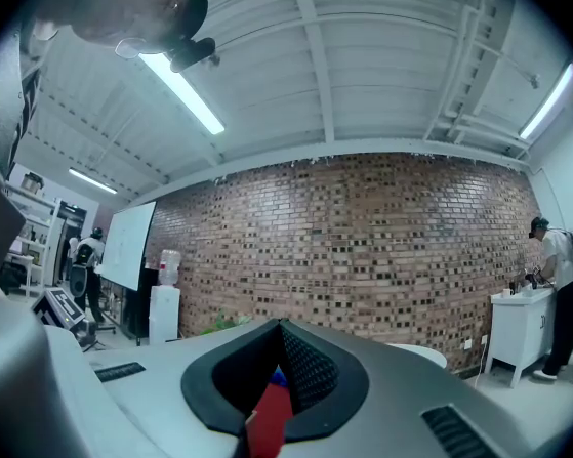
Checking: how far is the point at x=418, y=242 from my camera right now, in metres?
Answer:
1.289
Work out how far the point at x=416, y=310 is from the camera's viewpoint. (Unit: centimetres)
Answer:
109.6
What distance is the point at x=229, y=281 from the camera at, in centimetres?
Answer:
170.5
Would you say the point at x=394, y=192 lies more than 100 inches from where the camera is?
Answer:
no
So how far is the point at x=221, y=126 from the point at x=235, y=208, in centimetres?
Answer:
103.4
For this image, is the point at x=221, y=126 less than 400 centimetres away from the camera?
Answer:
yes
